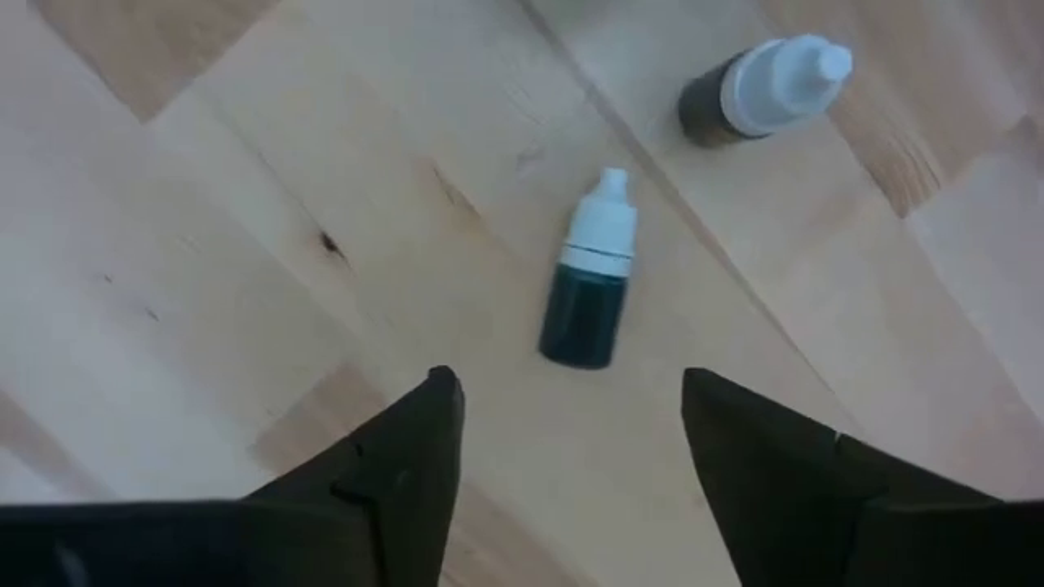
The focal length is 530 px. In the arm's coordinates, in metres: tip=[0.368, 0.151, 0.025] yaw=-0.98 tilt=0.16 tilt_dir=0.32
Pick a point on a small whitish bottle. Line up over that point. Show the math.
Small whitish bottle: pixel (589, 287)
Spot straight below the gripper: (559, 346)
Error right in the picture ≈ 0.007 m
Error up in the picture ≈ 0.016 m
Picture right, in the arm's axes = (cos(yaw), sin(yaw)) = (cos(-0.98), sin(-0.98)) = (0.557, -0.830)
Picture up, in the arm's axes = (-sin(yaw), cos(yaw)) = (0.830, 0.557)
Move = error right × picture right + error up × picture up = 0.007 × (0.557, -0.830) + 0.016 × (0.830, 0.557) = (0.017, 0.003) m
New position = tip + move = (0.368, 0.151) + (0.017, 0.003) = (0.385, 0.154) m
Length of the move = √(0.017² + 0.003²) = 0.017 m
Lined up before the move (within 0.02 m)? 0.017 < 0.02, so yes
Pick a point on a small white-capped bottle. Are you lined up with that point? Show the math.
Small white-capped bottle: pixel (777, 83)
Spot straight below the gripper: (559, 346)
Error right in the picture ≈ 0.036 m
Error up in the picture ≈ 0.059 m
Picture right, in the arm's axes = (cos(yaw), sin(yaw)) = (cos(-0.98), sin(-0.98)) = (0.557, -0.830)
Picture up, in the arm's axes = (-sin(yaw), cos(yaw)) = (0.830, 0.557)
Move = error right × picture right + error up × picture up = 0.036 × (0.557, -0.830) + 0.059 × (0.830, 0.557) = (0.069, 0.003) m
New position = tip + move = (0.368, 0.151) + (0.069, 0.003) = (0.437, 0.154) m
Length of the move = √(0.069² + 0.003²) = 0.069 m
Lined up (within 0.02 m)? 0.069 ≥ 0.02, so no
